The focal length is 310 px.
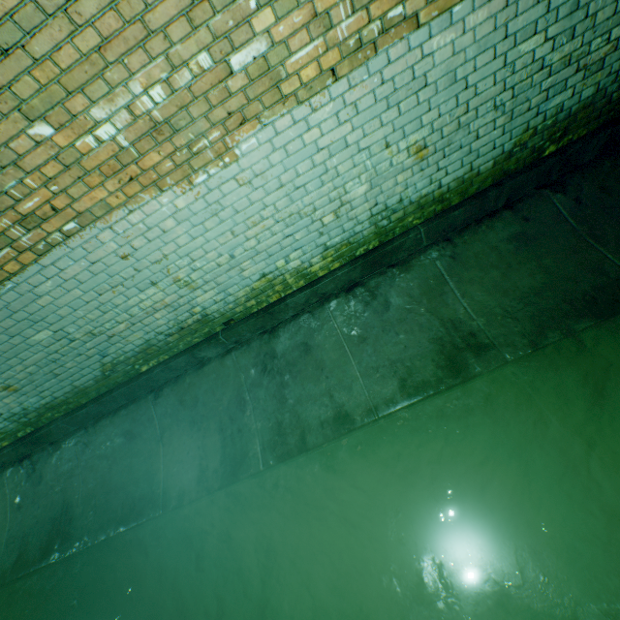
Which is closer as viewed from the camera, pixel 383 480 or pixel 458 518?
pixel 458 518

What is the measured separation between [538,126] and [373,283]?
2.05m

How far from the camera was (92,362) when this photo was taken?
3.55 meters

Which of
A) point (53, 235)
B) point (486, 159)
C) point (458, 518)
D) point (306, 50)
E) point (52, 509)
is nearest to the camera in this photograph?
point (306, 50)

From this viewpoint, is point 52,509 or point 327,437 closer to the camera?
point 327,437

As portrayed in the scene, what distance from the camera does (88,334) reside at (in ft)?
10.7

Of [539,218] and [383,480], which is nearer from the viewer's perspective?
[383,480]

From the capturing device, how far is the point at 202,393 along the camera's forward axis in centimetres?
371

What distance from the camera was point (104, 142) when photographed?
2123 mm

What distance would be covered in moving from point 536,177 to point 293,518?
13.2ft

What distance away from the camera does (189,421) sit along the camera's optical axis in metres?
3.67

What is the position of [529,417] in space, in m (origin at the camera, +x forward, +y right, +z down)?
(2.49, 1.76, 0.86)

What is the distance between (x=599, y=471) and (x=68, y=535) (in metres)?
5.25

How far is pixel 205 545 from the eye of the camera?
9.83 ft

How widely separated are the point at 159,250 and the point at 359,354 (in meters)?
2.19

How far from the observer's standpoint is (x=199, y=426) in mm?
3619

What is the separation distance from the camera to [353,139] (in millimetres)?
2531

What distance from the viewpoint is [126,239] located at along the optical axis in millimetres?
2650

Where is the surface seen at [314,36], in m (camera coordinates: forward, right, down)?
(2.01, 0.03, -1.77)

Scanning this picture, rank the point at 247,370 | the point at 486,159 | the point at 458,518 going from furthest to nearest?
the point at 247,370
the point at 486,159
the point at 458,518

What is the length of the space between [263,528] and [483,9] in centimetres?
446

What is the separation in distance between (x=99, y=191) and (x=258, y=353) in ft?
7.01

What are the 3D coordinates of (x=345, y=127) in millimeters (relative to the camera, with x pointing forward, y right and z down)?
(2449, 279, -1443)
